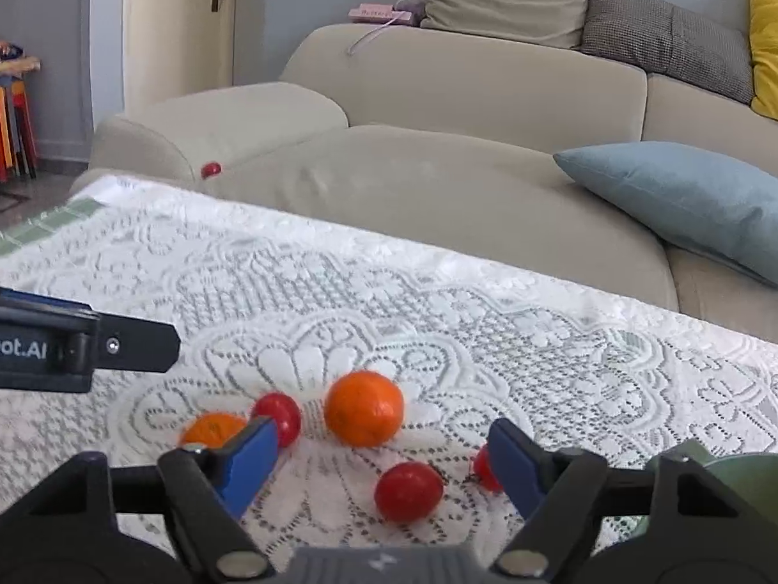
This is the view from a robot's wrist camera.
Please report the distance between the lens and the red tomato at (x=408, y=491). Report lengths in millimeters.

Estimated at 215 millimeters.

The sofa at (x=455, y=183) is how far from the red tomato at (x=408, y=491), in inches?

Roughly 21.8 inches.

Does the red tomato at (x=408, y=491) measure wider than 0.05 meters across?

no

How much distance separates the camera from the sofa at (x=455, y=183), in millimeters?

That's 686 millimeters.

